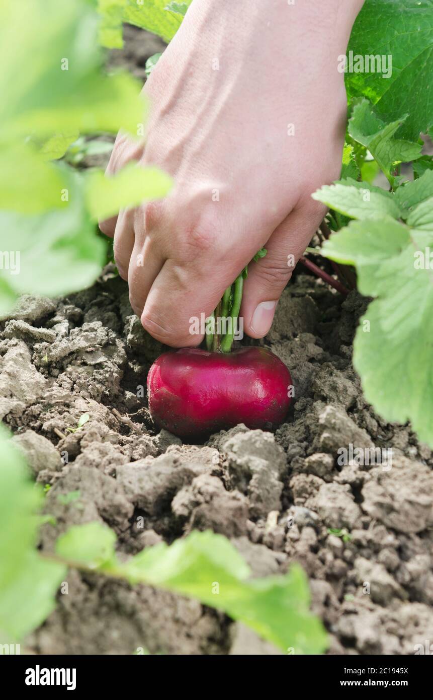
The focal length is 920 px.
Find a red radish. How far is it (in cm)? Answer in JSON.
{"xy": [218, 391], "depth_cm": 34.5}
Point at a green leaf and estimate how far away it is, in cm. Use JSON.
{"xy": [209, 581], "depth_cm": 23.1}
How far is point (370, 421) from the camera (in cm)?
31.7
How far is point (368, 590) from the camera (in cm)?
26.7
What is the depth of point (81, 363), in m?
0.362
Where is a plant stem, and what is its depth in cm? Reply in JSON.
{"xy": [234, 313], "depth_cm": 35.3}
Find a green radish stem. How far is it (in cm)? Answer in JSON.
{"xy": [229, 311], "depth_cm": 36.0}
